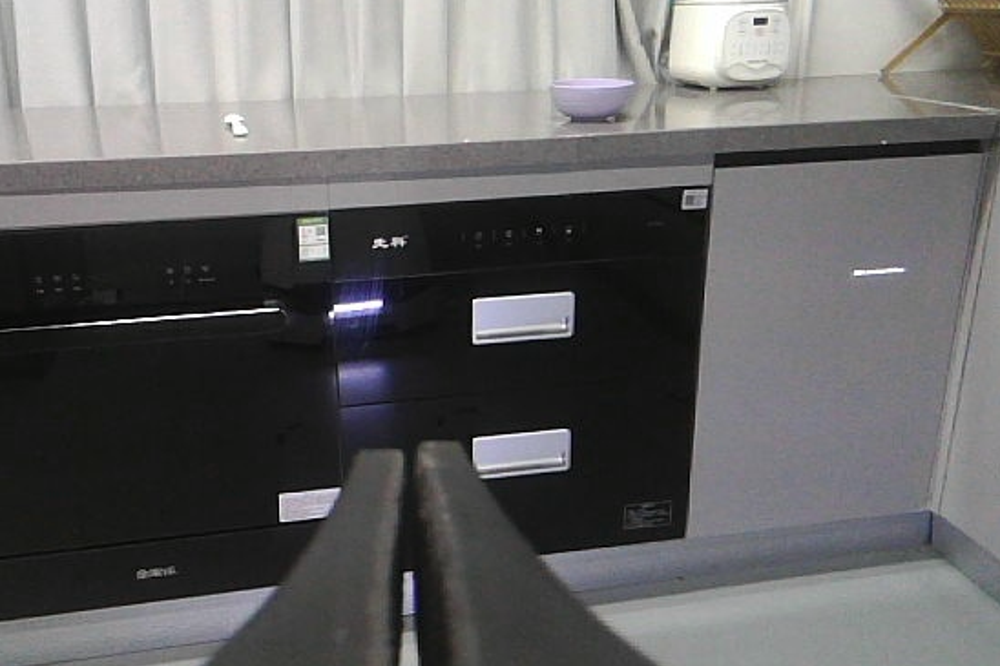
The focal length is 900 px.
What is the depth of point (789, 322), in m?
1.467
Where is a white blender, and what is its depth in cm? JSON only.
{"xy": [729, 15], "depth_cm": 171.8}
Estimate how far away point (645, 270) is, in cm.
140.2
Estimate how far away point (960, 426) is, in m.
1.551
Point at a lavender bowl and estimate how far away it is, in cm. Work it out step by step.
Position in the image: (588, 99)
Opposite edges: (553, 100), (628, 100)
Size in the image = 628 − 553 = 75 px
Actual size ≈ 11.3 cm
Depth = focal length × actual size ÷ size in the image = 900 × 11.3 ÷ 75 = 135.6 cm
